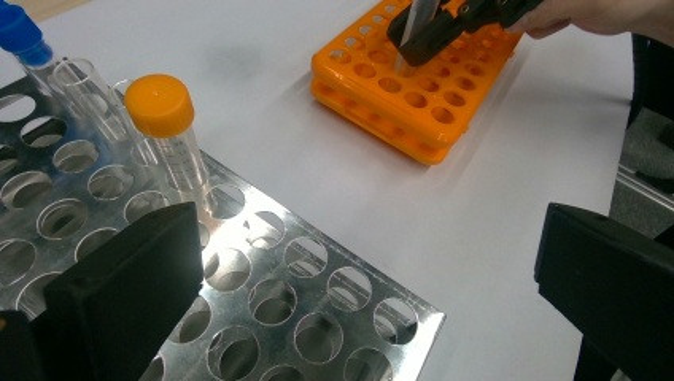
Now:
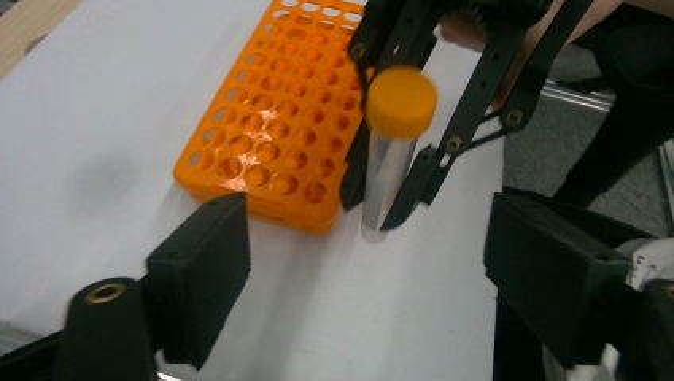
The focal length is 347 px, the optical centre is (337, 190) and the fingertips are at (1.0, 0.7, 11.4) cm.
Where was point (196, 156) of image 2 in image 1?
[336, 52]
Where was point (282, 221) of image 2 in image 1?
[395, 136]
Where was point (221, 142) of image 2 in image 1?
[360, 50]
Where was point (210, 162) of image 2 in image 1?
[348, 60]
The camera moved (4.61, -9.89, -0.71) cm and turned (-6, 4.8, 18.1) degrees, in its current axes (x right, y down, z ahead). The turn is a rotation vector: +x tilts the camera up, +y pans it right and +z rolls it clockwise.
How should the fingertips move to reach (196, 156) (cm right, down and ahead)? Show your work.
Match in image 1: (336, 52)
Lens distortion: small
Without the rotation = (336, 52) rotated by (6, -4.8, -18.1) degrees = (255, 19)
Shift in y = 19 − 156 = -137 px
Pixels from centre = 19 − 190 = -171 px
Depth = (focal length × move down − pixels from centre × move ahead) / shift = (347 × (-9.89) − (-171) × (-0.71)) / (-137) = (-3431.83 − 121.41) / (-137) = -3553.24 / (-137) = 25.9 cm
Right of the camera = (x − centre x) × depth / focal length = (196 − 337) × 25.9 / 347 = -10.5 cm
Down from the camera = (y − centre y) × depth / focal length = (156 − 190) × 25.9 / 347 = -2.5 cm
From the fingertips = (right, down, depth) − fingertips = (-10.5, -2.5, 25.9) − (1.0, 0.7, 11.4) = (-11.5, -3.2, 14.5) cm
If I closed now, would that point be between the fingertips? no
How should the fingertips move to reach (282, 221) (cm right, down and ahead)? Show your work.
Match in image 1: (395, 136)
Lens distortion: small
Without the rotation = (395, 136) rotated by (6, -4.8, -18.1) degrees = (341, 88)
Shift in y = 88 − 221 = -133 px
Pixels from centre = 88 − 190 = -102 px
Depth = (focal length × move down − pixels from centre × move ahead) / shift = (347 × (-9.89) − (-102) × (-0.71)) / (-133) = (-3431.83 − 72.42) / (-133) = -3504.25 / (-133) = 26.3 cm
Right of the camera = (x − centre x) × depth / focal length = (282 − 337) × 26.3 / 347 = -4.2 cm
Down from the camera = (y − centre y) × depth / focal length = (221 − 190) × 26.3 / 347 = 2.3 cm
From the fingertips = (right, down, depth) − fingertips = (-4.2, 2.3, 26.3) − (1.0, 0.7, 11.4) = (-5.2, 1.6, 14.9) cm
If I closed now, would that point be between the fingertips? no
